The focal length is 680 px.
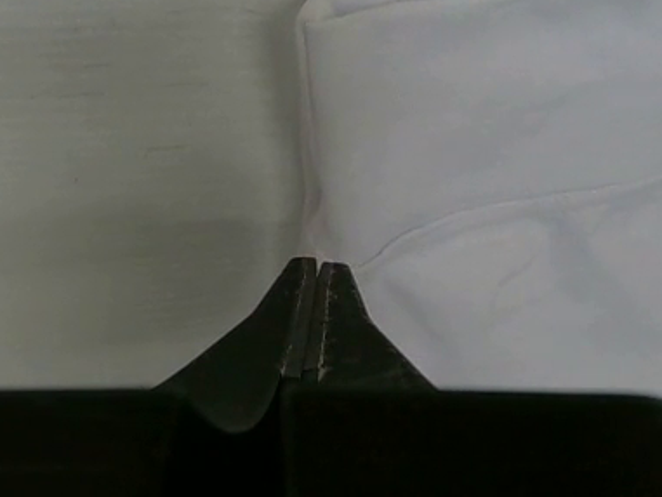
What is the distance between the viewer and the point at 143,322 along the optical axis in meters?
0.199

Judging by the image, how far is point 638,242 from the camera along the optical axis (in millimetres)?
211

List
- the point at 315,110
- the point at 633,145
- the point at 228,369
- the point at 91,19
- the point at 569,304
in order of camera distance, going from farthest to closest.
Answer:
the point at 569,304
the point at 633,145
the point at 315,110
the point at 91,19
the point at 228,369

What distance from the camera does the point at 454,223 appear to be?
7.56 inches

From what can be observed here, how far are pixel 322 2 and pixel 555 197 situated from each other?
0.290 ft

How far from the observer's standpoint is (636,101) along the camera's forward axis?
18.5 centimetres

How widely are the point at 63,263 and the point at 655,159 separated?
6.70 inches

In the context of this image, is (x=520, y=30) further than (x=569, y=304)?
No

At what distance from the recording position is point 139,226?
182mm

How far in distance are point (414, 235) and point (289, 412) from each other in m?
0.153

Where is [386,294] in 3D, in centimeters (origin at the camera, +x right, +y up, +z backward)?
(1.6, -1.3, -19.9)

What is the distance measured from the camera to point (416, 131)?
17.6 cm

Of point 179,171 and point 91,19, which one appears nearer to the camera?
point 91,19

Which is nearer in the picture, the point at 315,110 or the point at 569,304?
the point at 315,110

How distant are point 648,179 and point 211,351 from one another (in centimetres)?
15.7

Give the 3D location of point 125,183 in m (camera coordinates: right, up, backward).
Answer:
(-0.052, 0.017, -0.174)

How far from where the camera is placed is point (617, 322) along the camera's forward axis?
227 millimetres

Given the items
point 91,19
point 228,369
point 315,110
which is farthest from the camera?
point 315,110

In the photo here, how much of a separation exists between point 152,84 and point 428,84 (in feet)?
0.223

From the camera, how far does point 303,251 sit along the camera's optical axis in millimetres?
196

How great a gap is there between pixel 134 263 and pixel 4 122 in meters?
0.050

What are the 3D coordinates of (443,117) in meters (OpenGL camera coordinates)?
(0.030, 0.034, -0.176)

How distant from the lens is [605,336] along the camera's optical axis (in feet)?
0.751
